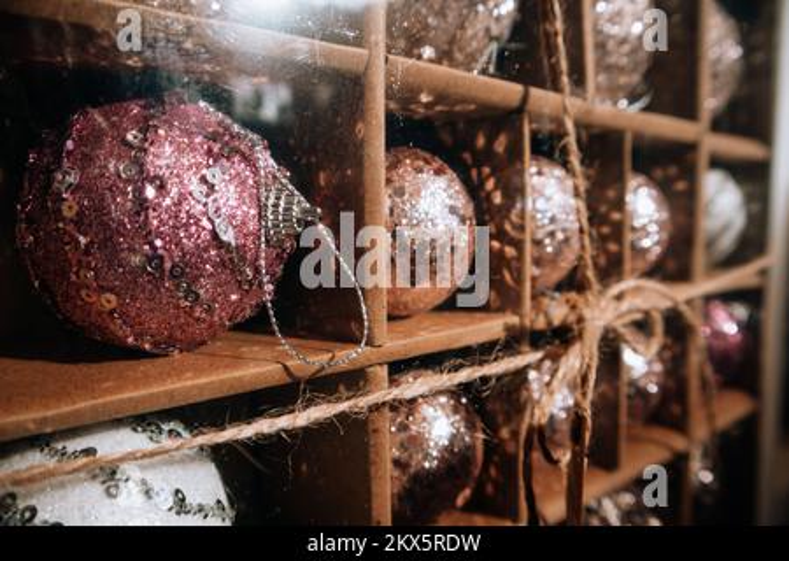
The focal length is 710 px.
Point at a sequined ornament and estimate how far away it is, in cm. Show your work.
Location: (155, 223)
Endpoints: (21, 216), (302, 227)
Size in pixels = √((302 - 21)² + (227 - 216)²) = 281 px
Actual size ≈ 8.5 cm
Distance from the camera = focal length × actual size / size in pixels = 710 × 8.5 / 281 = 21.5 cm
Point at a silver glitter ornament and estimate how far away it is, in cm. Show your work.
Location: (426, 230)
Endpoints: (423, 151), (426, 311)
Size in pixels = √((426 - 423)² + (311 - 151)²) = 160 px
Actual size ≈ 5.8 cm
Distance from the camera = focal length × actual size / size in pixels = 710 × 5.8 / 160 = 25.7 cm
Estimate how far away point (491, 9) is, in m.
0.275
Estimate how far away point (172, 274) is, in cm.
21.4
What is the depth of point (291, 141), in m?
0.262
